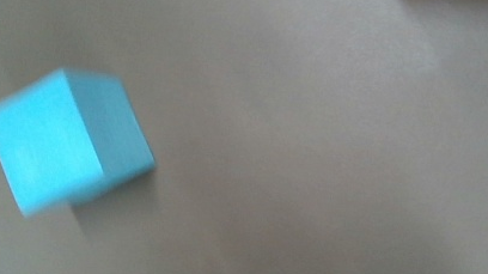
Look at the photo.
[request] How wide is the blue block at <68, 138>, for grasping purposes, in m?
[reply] 0.081 meters
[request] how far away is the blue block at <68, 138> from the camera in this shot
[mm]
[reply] 252 millimeters
